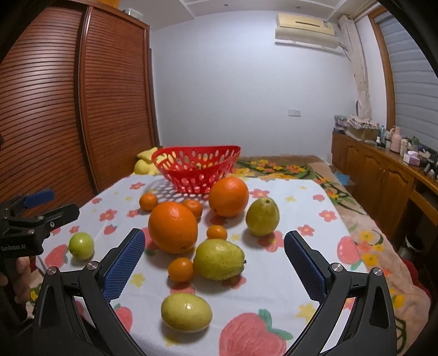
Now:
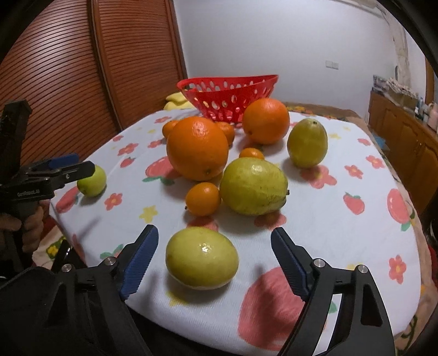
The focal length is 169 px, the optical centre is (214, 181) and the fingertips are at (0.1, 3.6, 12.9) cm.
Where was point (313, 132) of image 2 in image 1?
[265, 210]
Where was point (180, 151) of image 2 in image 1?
[160, 233]
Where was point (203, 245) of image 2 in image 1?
[187, 304]
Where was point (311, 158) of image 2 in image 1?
[265, 230]
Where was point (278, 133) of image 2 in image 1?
[239, 207]
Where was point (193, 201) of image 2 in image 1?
[174, 272]
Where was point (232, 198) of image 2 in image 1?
[203, 270]
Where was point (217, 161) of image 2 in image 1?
[190, 240]
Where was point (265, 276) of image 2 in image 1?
[234, 320]
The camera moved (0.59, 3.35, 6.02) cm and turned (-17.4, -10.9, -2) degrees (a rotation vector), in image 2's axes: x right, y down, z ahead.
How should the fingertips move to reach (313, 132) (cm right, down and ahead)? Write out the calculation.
Match in image 1: (265, 210)
Lens distortion: too large to triangulate
Depth ≈ 17.1 cm
Right of the camera ≈ 11.8 cm
Down from the camera ≈ -5.8 cm
From the fingertips = (right, down, depth) − fingertips = (11.8, -5.8, 17.1) − (0.1, 3.6, 12.9) = (11.7, -9.4, 4.2) cm
Is that point where the fingertips would close? no
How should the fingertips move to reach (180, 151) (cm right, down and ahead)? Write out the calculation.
Match in image 1: (160, 233)
Lens distortion: too large to triangulate
Depth ≈ 18.4 cm
Right of the camera ≈ -3.8 cm
Down from the camera ≈ -3.4 cm
From the fingertips = (right, down, depth) − fingertips = (-3.8, -3.4, 18.4) − (0.1, 3.6, 12.9) = (-3.9, -7.0, 5.5) cm
Is that point where the fingertips would close? no
